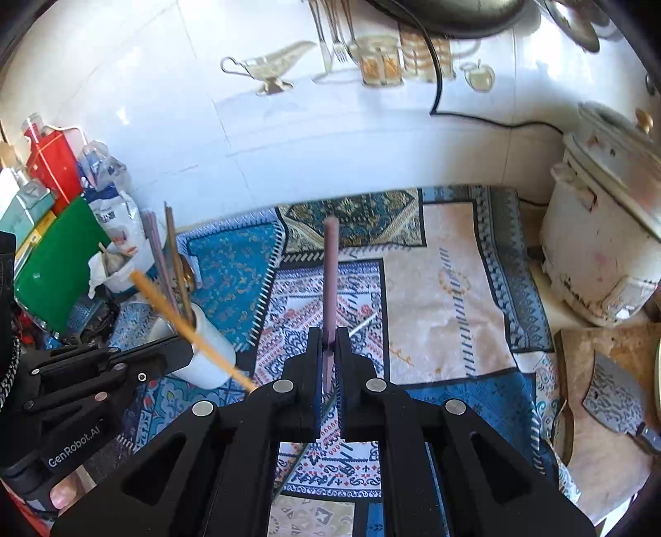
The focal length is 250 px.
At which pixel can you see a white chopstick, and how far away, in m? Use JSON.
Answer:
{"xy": [364, 324], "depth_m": 0.321}

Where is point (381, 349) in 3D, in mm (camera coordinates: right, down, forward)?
(70, 93, 292)

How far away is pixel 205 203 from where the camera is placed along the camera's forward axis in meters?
0.445

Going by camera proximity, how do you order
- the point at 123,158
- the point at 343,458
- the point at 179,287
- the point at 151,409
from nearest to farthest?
the point at 343,458
the point at 179,287
the point at 151,409
the point at 123,158

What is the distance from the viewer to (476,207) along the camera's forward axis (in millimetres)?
357

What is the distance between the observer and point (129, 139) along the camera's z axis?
0.327m

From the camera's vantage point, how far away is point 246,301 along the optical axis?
38.6 cm

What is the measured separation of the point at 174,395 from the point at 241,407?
33.1 cm

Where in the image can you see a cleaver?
(616, 397)

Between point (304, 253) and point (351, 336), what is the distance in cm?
17.4

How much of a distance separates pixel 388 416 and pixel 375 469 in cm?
22.1

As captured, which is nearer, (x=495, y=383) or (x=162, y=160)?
(x=495, y=383)

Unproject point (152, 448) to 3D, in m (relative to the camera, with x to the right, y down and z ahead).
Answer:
(-0.045, 0.047, 0.044)

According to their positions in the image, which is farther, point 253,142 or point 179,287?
point 253,142

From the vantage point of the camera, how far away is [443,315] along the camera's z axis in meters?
0.302

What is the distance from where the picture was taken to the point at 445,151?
0.317m

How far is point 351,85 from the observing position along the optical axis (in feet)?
0.872

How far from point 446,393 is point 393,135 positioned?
1.124 ft

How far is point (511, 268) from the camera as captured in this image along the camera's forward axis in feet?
1.054

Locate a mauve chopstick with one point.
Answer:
(331,269)
